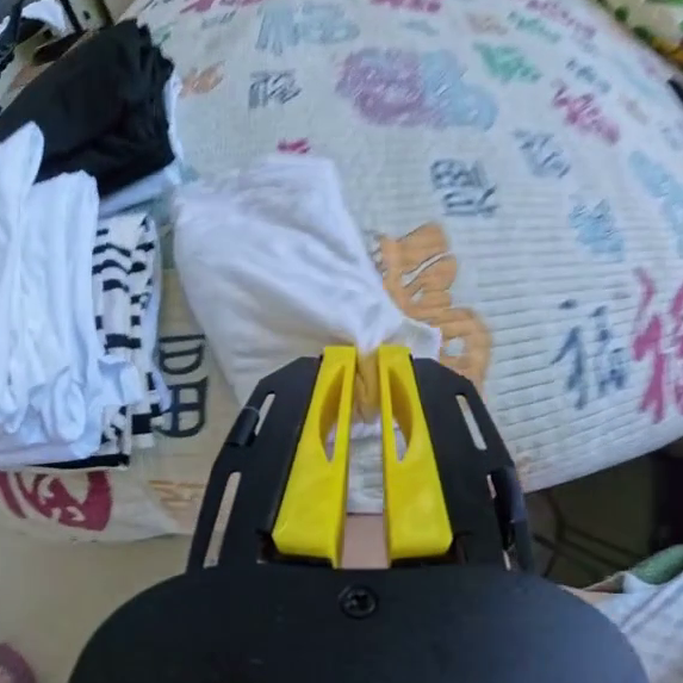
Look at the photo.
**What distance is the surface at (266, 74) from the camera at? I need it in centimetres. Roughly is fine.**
32 cm

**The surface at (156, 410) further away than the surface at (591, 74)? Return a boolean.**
false

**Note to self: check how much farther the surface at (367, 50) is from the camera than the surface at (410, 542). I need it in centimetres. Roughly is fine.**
28 cm

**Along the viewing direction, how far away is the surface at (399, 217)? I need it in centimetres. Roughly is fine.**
29 cm

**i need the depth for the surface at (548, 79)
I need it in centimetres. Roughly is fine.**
35 cm

